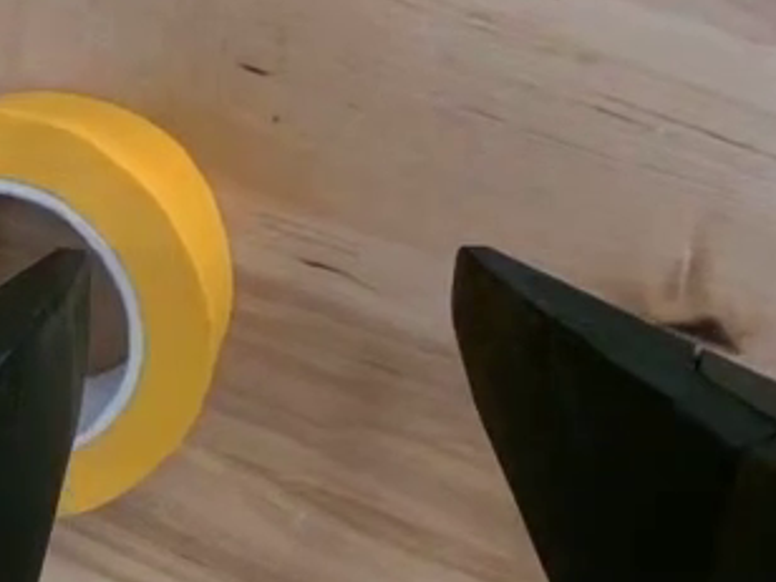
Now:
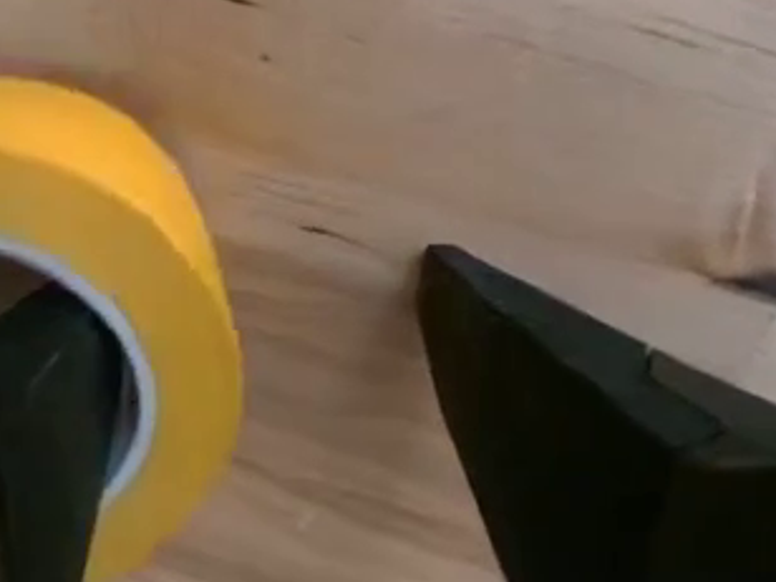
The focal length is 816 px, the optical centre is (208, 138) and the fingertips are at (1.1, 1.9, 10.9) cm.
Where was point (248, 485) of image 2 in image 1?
[251, 483]
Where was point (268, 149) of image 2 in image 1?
[277, 195]
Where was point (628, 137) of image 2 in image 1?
[581, 197]
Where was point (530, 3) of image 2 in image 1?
[496, 81]
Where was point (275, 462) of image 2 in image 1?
[276, 464]
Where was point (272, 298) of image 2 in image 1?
[276, 320]
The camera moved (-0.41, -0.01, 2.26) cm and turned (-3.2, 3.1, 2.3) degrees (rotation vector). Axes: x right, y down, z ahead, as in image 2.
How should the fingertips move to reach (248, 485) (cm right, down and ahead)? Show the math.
Same point in image 1: (251, 483)
Lens distortion: small
With the camera's turn undone = (251, 483) rotated by (3.2, -3.1, -2.3) degrees = (219, 429)
Parallax in y = 429 - 485 = -56 px
Pixels from centre = 429 - 138 = 291 px
Depth = (focal length * move down - pixels from centre * move ahead) / parallax = (816 * (-0.01) - 291 * 2.26) / (-56) = (-8.16 - 657.66) / (-56) = -665.82 / (-56) = 11.9 cm
Right of the camera = (x - centre x) * depth / focal length = (248 - 208) * 11.9 / 816 = 0.6 cm
Down from the camera = (y - centre y) * depth / focal length = (485 - 138) * 11.9 / 816 = 5.1 cm
From the fingertips = (right, down, depth) - fingertips = (0.6, 5.1, 11.9) - (1.1, 1.9, 10.9) = (-0.5, 3.2, 1.0) cm
Between the fingers? no
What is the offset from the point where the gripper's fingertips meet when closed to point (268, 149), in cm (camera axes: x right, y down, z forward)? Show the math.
Same point in image 1: (277, 195)
Lens distortion: small
With the camera's turn undone = (277, 195) rotated by (3.2, -3.1, -2.3) degrees = (234, 147)
Parallax in x = 234 - 268 = -34 px
Pixels from centre = 234 - 208 = 26 px
Depth = (focal length * move right - pixels from centre * move ahead) / parallax = (816 * (-0.41) - 26 * 2.26) / (-34) = (-334.56 - 58.76) / (-34) = -393.32 / (-34) = 11.6 cm
Right of the camera = (x - centre x) * depth / focal length = (268 - 208) * 11.6 / 816 = 0.9 cm
Down from the camera = (y - centre y) * depth / focal length = (149 - 138) * 11.6 / 816 = 0.2 cm
From the fingertips = (right, down, depth) - fingertips = (0.9, 0.2, 11.6) - (1.1, 1.9, 10.9) = (-0.2, -1.7, 0.7) cm
Between the fingers? maybe
